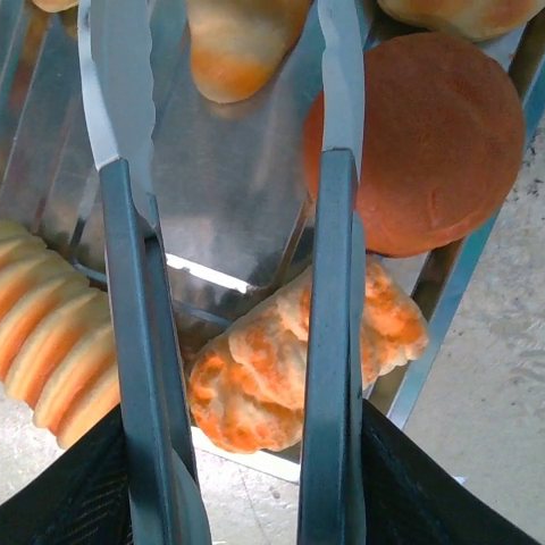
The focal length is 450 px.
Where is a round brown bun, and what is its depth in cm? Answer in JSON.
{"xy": [430, 136], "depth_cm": 17.0}
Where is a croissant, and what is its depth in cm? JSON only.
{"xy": [236, 45], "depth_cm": 19.0}
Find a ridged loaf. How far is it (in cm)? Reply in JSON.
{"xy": [21, 329], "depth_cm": 18.8}
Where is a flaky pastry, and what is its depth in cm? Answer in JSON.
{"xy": [265, 376], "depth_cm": 19.1}
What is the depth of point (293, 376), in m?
0.19
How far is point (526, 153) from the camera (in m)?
0.22
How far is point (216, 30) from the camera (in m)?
0.19
